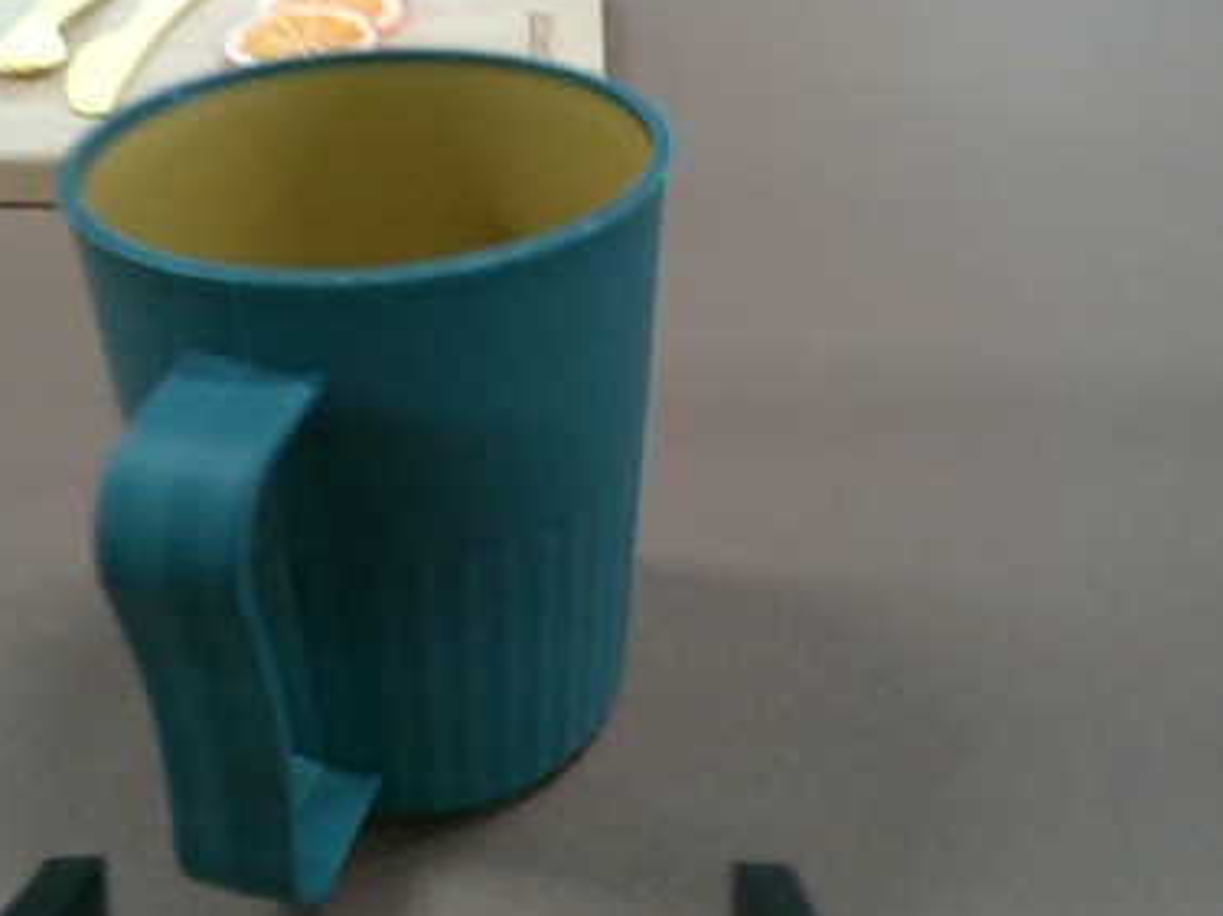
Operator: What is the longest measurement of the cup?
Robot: Probably 4.6 inches.
